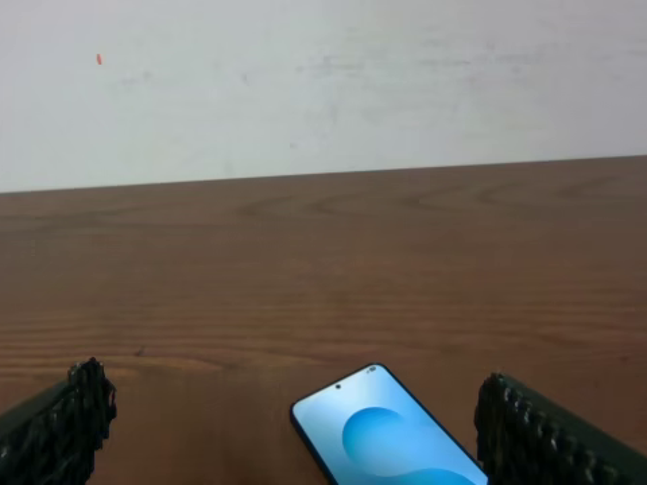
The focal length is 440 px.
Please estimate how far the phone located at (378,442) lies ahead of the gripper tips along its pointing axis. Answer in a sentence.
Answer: In the pointing direction, the distance still to close between the jaws and the phone located at (378,442) is 0.106 metres.
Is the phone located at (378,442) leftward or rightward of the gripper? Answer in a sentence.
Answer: To line up with the phone located at (378,442), the gripper must shift right.
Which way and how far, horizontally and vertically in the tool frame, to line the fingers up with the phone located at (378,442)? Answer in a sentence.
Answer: Aligning the claw with the phone located at (378,442) in the gripper's own frame takes 0.050 metres right and 0.143 metres down.
